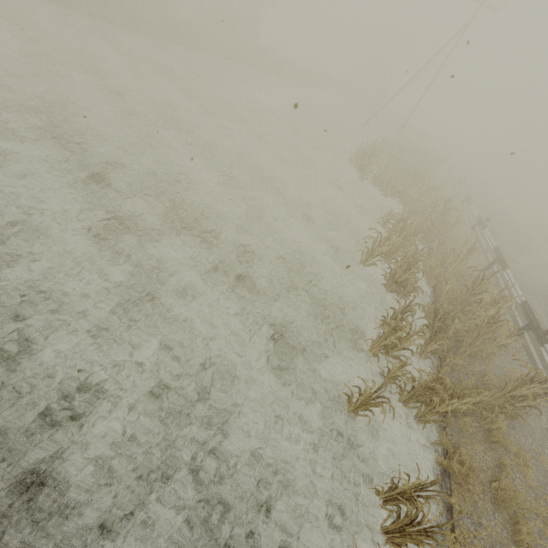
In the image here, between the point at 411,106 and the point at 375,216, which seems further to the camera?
the point at 411,106

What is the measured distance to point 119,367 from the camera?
16.0 feet

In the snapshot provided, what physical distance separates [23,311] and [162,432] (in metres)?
3.28

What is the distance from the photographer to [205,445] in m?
4.57

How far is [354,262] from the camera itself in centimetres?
1077

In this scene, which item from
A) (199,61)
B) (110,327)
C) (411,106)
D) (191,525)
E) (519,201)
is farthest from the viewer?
(411,106)

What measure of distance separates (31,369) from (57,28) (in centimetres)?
2039

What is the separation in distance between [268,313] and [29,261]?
5.22 metres

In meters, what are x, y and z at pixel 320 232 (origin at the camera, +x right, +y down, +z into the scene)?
(1.94, -1.72, 11.38)

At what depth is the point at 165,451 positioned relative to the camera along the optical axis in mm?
4301

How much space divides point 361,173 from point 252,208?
9.57 m

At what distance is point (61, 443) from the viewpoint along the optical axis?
3.88m

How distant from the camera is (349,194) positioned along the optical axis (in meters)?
15.6

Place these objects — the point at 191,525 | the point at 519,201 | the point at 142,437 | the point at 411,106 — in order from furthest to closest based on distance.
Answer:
the point at 411,106 > the point at 519,201 > the point at 142,437 > the point at 191,525

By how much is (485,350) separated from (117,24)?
30095 millimetres

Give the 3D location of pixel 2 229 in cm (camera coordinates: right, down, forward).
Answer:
(-572, -95, 576)

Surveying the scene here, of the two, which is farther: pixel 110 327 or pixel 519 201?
pixel 519 201

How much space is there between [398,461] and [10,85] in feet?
53.6

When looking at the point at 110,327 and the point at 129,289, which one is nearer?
the point at 110,327

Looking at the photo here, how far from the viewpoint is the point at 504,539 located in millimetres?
4945

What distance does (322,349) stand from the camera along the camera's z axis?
7039 mm

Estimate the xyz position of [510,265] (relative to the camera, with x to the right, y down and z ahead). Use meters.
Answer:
(13.43, -0.51, 15.55)

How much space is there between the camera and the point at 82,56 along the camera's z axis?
1402cm
